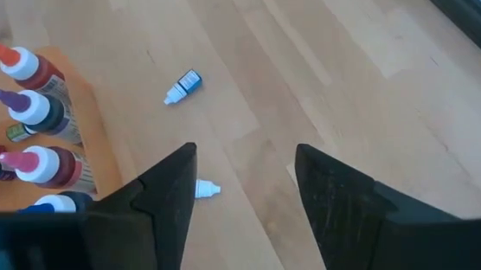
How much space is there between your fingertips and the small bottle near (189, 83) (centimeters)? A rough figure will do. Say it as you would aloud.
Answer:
twenty-one centimetres
